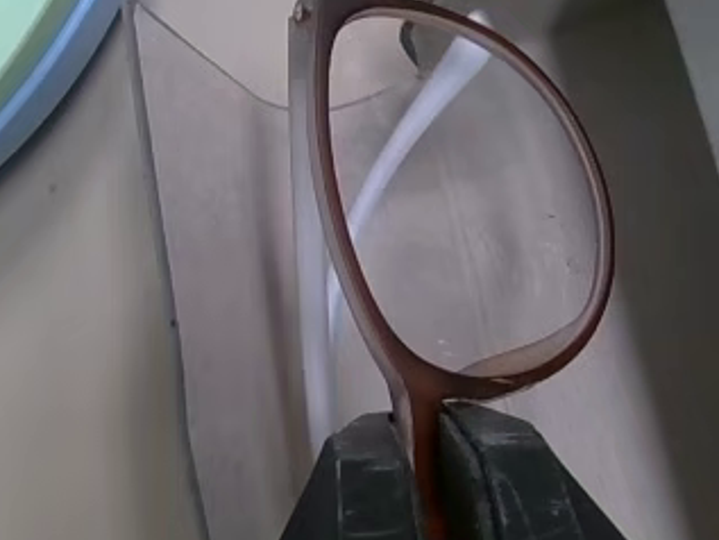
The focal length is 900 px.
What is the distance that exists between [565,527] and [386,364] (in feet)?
0.121

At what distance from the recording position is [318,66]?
13.0 centimetres

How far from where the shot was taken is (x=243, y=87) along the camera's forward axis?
0.580ft

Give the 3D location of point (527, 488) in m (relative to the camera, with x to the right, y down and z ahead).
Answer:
(0.015, 0.019, 0.077)

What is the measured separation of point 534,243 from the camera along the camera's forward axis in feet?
0.491

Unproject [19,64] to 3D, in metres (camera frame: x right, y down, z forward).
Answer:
(-0.068, -0.041, 0.179)

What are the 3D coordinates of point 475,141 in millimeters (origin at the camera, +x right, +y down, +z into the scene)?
(19, -21, 151)

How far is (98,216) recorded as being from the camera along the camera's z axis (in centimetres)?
18.6

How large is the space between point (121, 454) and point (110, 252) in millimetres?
42

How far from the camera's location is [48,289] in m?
0.187

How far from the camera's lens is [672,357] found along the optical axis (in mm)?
146

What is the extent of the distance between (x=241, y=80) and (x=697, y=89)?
0.293 feet

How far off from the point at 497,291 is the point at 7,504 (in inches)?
4.33

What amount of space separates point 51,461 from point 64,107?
0.252 ft

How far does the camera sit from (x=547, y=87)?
0.139 meters

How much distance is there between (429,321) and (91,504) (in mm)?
80

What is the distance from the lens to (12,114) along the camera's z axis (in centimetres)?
18.2

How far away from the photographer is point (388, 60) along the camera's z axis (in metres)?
0.170
